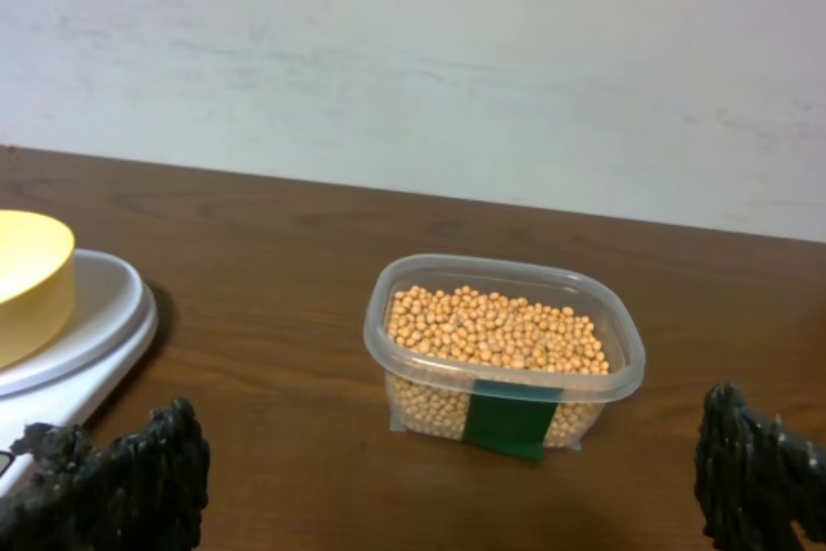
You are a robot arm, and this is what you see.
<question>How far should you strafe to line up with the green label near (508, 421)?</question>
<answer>For the green label near (508, 421): 0.037m to the right.</answer>
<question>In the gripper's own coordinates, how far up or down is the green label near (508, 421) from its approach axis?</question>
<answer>The up/down move of the end effector in its own frame that lines it up with the green label near (508, 421) is 0.117m down.</answer>
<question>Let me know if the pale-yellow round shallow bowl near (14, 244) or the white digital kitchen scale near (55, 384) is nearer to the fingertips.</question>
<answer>The white digital kitchen scale is closer.</answer>
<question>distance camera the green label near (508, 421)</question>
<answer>It's 0.273m away.</answer>
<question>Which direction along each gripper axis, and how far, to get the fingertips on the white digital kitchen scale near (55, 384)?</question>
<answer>The fingertips will meet the white digital kitchen scale near (55, 384) after a gripper-frame move of 0.210m to the left, 0.095m down and 0.144m forward.</answer>
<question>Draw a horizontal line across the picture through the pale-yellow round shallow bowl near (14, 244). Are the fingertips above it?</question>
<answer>No.</answer>
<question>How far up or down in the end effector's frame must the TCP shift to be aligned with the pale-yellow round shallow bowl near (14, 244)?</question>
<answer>For the arm to point straight at the pale-yellow round shallow bowl near (14, 244), its up/down shift in the gripper frame is 0.037m down.</answer>
